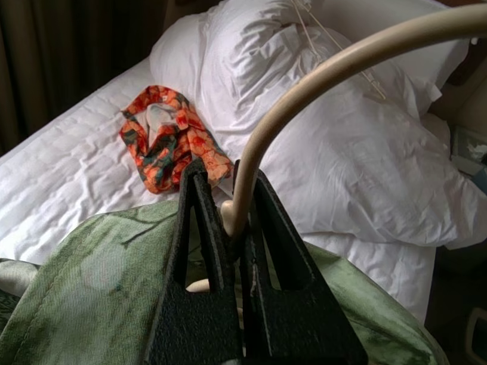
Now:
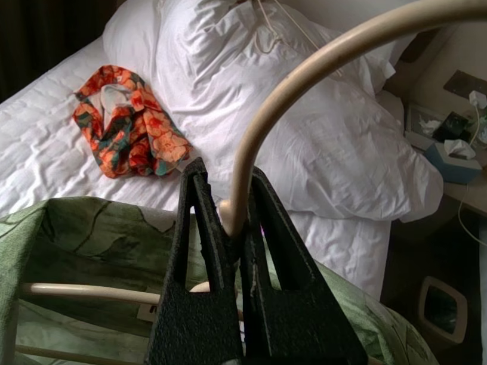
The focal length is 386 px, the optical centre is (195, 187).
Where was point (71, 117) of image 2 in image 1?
[118, 134]
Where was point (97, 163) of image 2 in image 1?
[141, 178]
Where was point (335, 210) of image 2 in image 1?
[377, 234]
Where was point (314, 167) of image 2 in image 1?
[356, 189]
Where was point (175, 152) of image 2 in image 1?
[217, 170]
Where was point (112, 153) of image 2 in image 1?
[156, 169]
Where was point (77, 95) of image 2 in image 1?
[124, 113]
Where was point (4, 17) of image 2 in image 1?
[58, 39]
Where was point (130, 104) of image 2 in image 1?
[175, 123]
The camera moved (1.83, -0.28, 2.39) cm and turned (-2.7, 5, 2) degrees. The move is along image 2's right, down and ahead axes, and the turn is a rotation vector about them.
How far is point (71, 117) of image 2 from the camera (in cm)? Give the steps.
Same point in image 1: (118, 134)
Lens distortion: small
With the camera's turn undone = (118, 134) rotated by (2.7, -5, -2) degrees = (79, 117)
Parallax in x = 79 - 71 = 8 px, too small to triangulate
Estimated depth ≈ 114.2 cm
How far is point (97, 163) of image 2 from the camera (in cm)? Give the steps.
Same point in image 1: (141, 178)
Lens distortion: small
With the camera's turn undone = (141, 178) rotated by (2.7, -5, -2) degrees = (105, 162)
Parallax in x = 105 - 97 = 8 px, too small to triangulate
Estimated depth ≈ 105.6 cm
